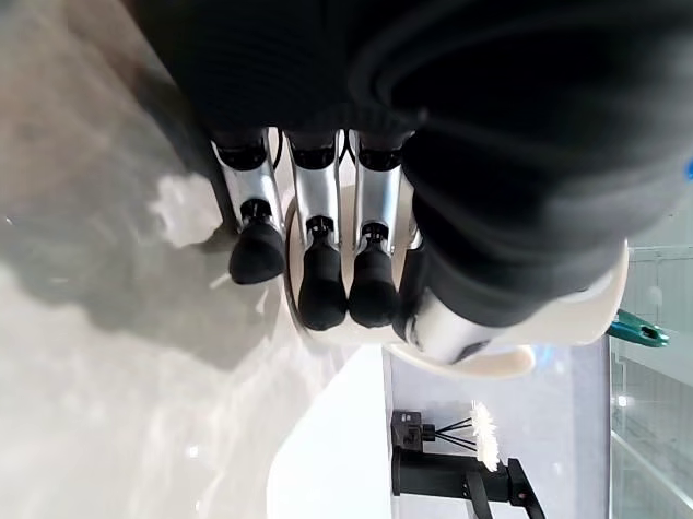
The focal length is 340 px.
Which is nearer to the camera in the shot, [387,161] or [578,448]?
[387,161]

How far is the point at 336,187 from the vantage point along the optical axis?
13.9 cm

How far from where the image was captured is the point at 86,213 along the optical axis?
0.290ft

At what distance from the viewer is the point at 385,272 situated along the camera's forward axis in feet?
0.436

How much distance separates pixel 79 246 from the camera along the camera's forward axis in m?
0.087

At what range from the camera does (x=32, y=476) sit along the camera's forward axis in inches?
3.10

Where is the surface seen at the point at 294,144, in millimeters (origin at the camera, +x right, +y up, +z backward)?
(-17, 39, -119)

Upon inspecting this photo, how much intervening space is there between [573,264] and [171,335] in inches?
4.14

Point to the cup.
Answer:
(490, 338)

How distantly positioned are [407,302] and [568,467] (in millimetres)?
549

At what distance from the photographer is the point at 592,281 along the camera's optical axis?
6.9cm

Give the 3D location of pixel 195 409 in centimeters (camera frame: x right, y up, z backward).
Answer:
(-4.9, -4.9, -10.9)

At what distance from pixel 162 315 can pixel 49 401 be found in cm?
3.1

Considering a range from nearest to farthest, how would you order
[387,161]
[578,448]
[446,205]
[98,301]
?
[446,205] → [98,301] → [387,161] → [578,448]

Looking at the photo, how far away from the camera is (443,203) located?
0.067 meters

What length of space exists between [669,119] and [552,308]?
0.371ft

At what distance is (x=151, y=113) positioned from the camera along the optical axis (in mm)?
100

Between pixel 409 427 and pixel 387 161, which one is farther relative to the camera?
pixel 409 427
